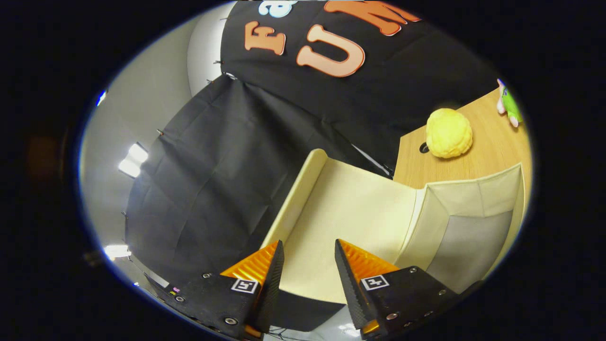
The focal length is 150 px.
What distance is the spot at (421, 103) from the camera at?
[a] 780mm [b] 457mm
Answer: [b]
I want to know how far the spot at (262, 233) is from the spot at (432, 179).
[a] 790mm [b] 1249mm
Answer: [a]
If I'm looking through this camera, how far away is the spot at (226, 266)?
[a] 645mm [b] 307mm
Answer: [a]
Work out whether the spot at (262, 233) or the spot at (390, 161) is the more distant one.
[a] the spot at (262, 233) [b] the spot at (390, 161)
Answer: [b]
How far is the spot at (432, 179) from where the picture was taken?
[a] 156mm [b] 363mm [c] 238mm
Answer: [b]
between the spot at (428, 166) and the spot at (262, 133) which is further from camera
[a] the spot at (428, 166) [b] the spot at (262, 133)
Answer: [b]
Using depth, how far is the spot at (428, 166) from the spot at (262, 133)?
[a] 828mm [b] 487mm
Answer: [a]
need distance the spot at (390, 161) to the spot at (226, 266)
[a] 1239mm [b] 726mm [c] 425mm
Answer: [a]
